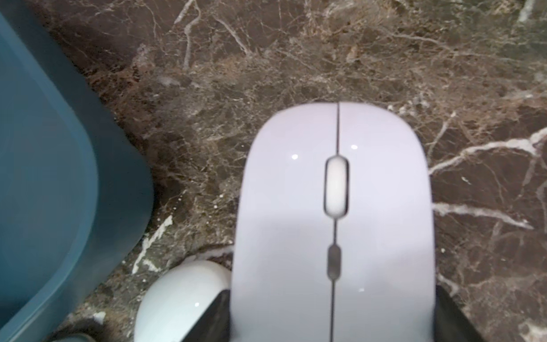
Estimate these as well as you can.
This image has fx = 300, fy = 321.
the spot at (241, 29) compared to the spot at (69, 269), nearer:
The spot at (69, 269).
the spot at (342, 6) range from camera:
196 millimetres.
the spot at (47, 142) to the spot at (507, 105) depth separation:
59 millimetres.
